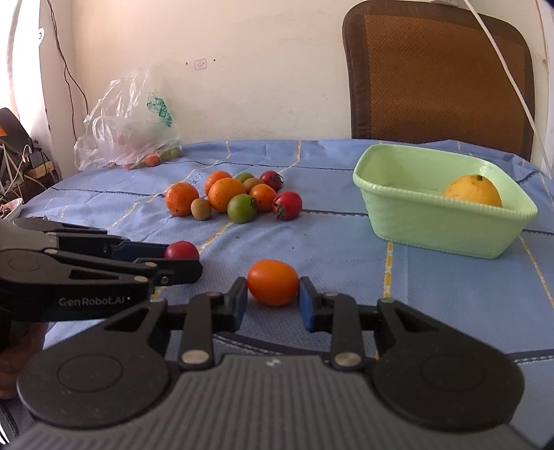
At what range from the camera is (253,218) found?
0.262 metres

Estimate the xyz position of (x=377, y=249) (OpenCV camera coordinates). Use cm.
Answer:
(8.6, 2.1, 19.7)

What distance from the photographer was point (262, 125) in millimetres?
510

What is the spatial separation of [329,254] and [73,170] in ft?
3.105

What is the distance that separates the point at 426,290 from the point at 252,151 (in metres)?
0.429

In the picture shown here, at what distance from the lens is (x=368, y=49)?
0.338m

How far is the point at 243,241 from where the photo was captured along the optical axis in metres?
0.228

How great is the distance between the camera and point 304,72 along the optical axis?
423mm

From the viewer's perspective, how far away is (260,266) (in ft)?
0.466

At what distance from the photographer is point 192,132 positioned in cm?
57.7

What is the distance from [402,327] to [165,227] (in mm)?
253

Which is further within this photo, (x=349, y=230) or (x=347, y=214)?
(x=347, y=214)

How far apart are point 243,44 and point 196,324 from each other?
530 mm

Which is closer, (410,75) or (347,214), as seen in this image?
(347,214)

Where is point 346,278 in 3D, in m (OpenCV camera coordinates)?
(0.052, 0.039, 0.174)

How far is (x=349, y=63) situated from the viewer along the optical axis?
1.201 feet

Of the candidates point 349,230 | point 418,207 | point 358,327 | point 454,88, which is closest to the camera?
point 358,327

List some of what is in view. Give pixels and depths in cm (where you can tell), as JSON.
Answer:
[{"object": "orange tomato", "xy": [272, 281], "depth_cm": 13.5}, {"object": "clear plastic bag", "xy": [128, 135]}]
